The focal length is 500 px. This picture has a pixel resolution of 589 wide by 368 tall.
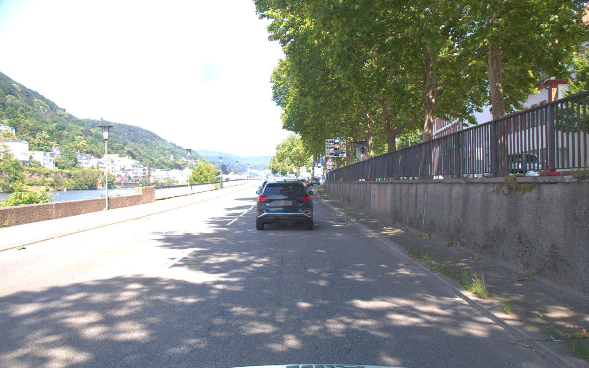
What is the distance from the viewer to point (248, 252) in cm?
1060

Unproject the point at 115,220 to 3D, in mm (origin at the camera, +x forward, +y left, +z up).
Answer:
(19966, 7407, -1516)

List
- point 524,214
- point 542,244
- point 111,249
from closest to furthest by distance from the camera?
point 542,244, point 524,214, point 111,249

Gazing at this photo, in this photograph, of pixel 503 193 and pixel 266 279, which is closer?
pixel 266 279

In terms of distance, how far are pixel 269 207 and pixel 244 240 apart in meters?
2.48

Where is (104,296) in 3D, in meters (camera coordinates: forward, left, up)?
(6.51, 2.56, -1.44)

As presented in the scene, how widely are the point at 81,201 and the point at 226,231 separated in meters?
11.1

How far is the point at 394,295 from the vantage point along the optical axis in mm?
6698

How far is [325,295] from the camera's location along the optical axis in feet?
22.0

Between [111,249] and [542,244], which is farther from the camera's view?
[111,249]

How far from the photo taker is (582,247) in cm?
608

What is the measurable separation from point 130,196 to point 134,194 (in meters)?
0.80

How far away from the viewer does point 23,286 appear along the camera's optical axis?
7.33m

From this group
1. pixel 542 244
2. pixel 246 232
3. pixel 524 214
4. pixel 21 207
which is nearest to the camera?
pixel 542 244

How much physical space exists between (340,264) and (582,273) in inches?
160

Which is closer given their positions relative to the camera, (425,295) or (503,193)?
(425,295)

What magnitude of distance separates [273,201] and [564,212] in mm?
9412

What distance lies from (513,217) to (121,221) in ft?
51.1

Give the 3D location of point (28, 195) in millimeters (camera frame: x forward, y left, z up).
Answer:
(20153, 11010, -557)

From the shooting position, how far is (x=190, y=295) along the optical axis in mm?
6611

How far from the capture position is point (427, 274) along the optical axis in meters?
8.18

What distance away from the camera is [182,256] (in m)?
9.96

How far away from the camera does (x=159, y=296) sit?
6582mm
